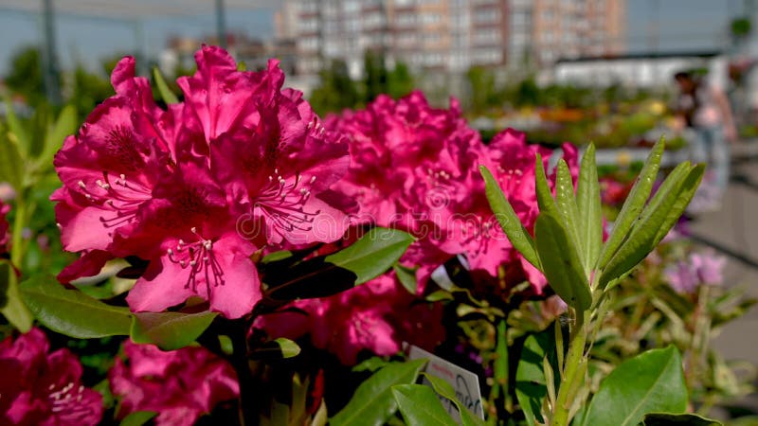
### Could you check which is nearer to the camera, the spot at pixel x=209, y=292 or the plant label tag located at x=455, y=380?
the spot at pixel x=209, y=292

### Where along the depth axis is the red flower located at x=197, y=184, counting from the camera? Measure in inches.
20.9 inches

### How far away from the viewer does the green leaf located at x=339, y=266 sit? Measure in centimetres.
59.6 centimetres

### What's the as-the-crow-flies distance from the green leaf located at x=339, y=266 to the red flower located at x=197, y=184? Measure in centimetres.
10.4 centimetres

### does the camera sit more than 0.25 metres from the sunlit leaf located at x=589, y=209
yes

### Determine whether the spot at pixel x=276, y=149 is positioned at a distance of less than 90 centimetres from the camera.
yes

